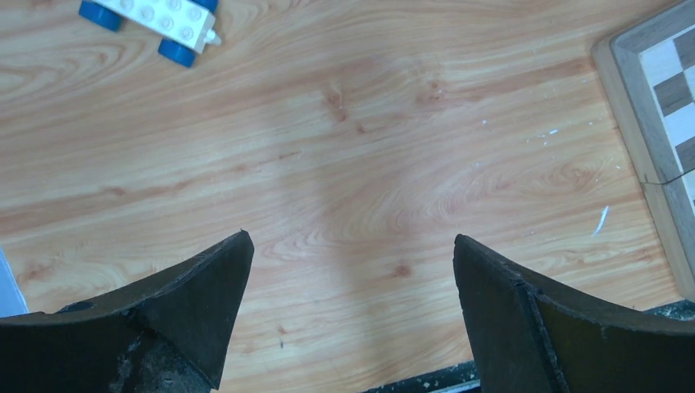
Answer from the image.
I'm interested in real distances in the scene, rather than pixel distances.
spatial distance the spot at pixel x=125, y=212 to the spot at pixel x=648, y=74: 49 centimetres.
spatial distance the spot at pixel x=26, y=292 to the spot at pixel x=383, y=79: 38 centimetres.
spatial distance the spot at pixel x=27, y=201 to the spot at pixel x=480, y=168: 41 centimetres.
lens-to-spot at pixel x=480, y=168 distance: 34 centimetres.
